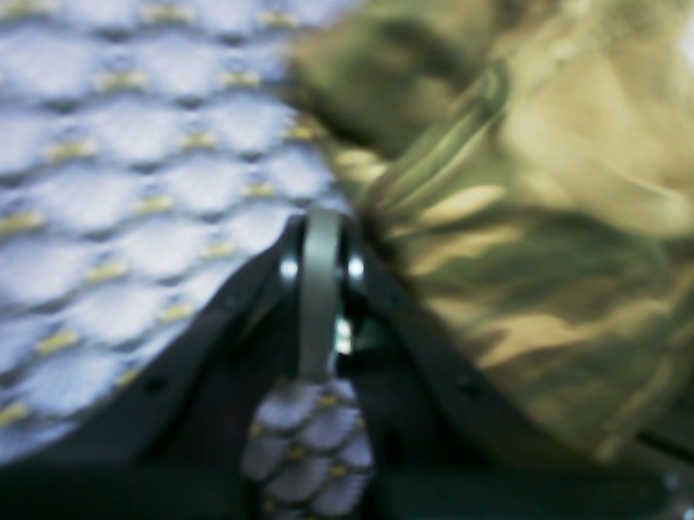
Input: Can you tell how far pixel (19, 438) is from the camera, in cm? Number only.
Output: 11.6
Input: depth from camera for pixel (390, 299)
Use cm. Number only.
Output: 8.8
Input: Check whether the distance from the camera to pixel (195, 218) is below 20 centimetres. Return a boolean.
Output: True
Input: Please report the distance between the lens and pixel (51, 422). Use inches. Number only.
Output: 4.8
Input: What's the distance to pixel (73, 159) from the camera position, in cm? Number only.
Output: 11.4
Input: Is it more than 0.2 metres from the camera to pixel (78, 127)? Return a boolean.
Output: False
